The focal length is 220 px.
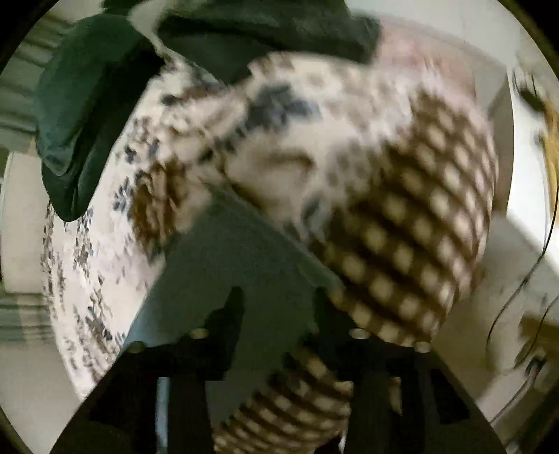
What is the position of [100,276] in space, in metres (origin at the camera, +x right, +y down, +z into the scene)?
(-0.414, 0.095, 0.375)

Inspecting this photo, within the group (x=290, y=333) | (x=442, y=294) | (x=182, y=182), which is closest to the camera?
(x=442, y=294)

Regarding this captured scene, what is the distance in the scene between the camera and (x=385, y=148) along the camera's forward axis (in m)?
0.175

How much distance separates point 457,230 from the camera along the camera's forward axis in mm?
141

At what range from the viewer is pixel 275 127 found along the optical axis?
230 millimetres

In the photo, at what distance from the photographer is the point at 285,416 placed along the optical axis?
0.595 feet

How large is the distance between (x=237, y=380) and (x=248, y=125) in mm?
311

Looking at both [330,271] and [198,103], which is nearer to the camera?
[330,271]

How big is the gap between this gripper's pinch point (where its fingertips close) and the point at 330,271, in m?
0.075

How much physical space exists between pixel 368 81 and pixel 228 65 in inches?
8.31

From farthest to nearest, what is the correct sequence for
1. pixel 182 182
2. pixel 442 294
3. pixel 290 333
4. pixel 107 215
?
pixel 107 215 → pixel 182 182 → pixel 290 333 → pixel 442 294

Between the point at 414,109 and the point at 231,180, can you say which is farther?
the point at 231,180

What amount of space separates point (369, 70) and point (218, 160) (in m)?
0.228

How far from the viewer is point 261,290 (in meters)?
0.213

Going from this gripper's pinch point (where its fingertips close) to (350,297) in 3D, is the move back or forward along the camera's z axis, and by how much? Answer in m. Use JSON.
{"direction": "forward", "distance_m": 0.047}

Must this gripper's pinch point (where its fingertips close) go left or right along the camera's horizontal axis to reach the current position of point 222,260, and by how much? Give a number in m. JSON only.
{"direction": "left", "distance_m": 0.061}

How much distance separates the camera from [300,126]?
21.6 centimetres

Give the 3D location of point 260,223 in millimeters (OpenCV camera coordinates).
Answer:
(-16, -13, 223)

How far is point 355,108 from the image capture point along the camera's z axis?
19.2 cm

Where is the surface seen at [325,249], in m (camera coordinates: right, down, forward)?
(0.044, 0.012, 0.192)

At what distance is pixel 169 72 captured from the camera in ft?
1.188

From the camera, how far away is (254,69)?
0.847 ft

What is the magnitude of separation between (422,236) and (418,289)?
4.6cm

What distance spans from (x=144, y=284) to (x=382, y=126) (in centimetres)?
38.8

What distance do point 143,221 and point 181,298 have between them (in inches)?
6.06

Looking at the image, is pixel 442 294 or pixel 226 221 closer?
pixel 442 294

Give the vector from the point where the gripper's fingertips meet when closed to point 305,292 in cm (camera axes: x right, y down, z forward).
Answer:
(2.6, 1.6, 6.7)
